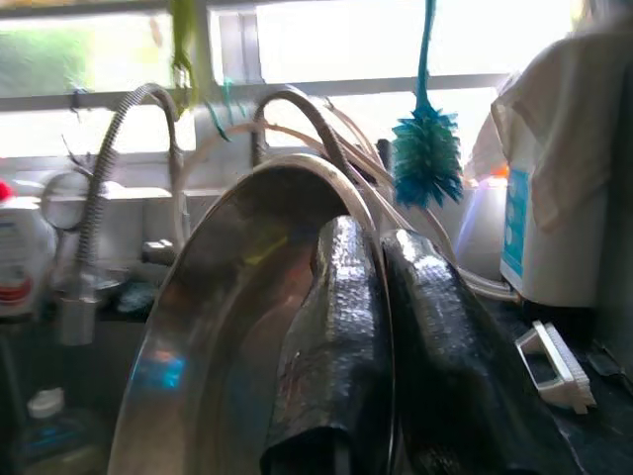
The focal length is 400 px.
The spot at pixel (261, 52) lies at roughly 0.544 m from the camera.
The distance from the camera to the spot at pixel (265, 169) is 0.172 m.
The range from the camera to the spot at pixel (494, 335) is 0.060 m.
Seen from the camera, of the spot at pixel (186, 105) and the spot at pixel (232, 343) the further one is the spot at pixel (186, 105).
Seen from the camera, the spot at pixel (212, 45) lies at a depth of 0.469 m.
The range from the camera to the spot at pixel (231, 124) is 0.460 m.
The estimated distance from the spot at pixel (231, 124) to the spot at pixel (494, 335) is 0.442 m.
